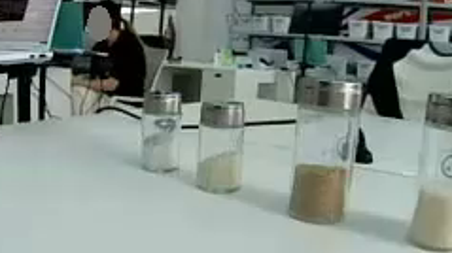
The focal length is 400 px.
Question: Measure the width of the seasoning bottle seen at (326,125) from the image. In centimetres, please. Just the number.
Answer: 4.9

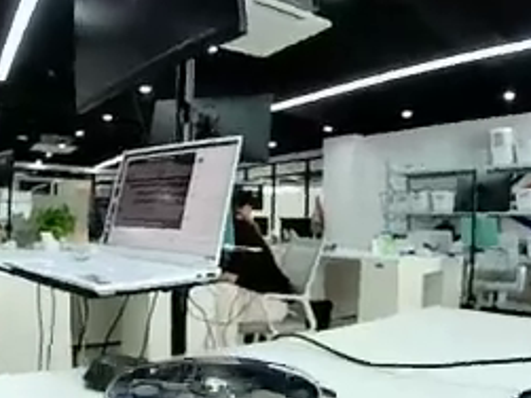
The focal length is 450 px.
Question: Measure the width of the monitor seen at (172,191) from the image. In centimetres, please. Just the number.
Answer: 21.7

